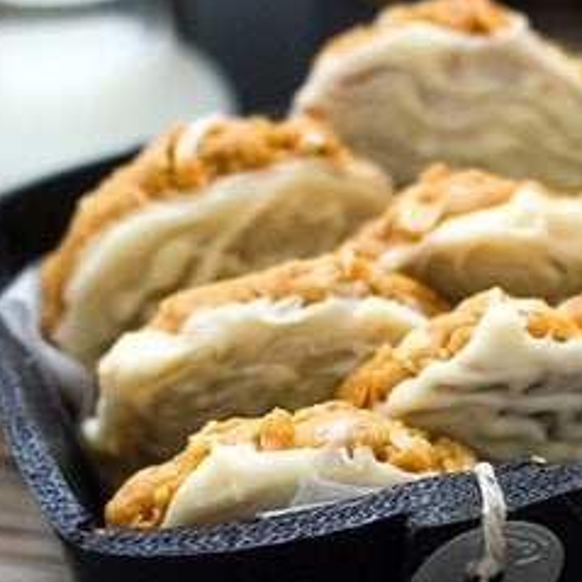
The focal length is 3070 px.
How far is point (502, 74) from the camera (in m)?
0.656
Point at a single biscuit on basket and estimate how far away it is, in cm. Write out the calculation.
Location: (281, 466)
Opposite edges: (110, 500), (471, 451)
Apparent size = √((471 - 110)² + (500 - 451)²) = 364 px
Actual size ≈ 6.8 cm
Depth = focal length × actual size / apparent size = 3070 × 6.8 / 364 = 57.4 cm
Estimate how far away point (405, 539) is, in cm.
56.4
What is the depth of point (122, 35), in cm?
78.7
